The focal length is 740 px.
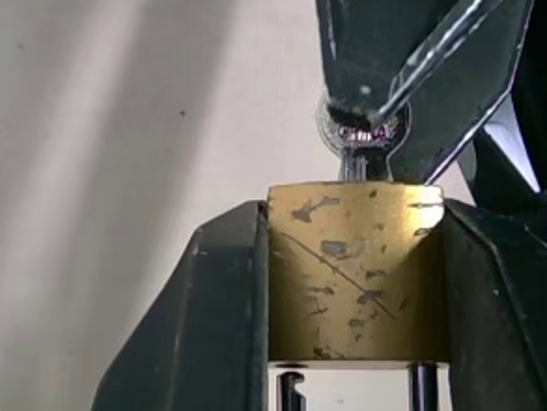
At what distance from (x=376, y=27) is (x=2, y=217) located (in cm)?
10.1

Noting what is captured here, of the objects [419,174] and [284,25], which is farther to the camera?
[284,25]

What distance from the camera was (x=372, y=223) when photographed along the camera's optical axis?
0.288 feet

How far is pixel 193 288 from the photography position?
7.6 cm

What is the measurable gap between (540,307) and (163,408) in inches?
1.41

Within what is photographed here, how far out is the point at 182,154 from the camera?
184mm

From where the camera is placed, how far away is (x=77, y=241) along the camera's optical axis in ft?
0.528

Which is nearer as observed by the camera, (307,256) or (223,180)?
(307,256)

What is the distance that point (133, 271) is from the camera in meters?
0.165

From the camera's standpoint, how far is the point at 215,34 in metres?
0.205

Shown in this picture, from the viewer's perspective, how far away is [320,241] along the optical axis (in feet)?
0.289

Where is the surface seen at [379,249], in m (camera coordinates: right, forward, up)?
(0.013, 0.087, -0.005)

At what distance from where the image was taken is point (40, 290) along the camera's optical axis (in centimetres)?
15.3

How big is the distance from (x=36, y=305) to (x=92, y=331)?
0.50 inches

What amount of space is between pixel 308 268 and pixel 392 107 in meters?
0.022

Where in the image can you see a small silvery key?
(355, 135)

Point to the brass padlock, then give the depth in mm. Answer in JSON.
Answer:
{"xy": [357, 271], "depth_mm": 87}

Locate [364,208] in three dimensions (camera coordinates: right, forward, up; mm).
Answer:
(11, 88, 0)

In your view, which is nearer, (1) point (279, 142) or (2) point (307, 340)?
(2) point (307, 340)
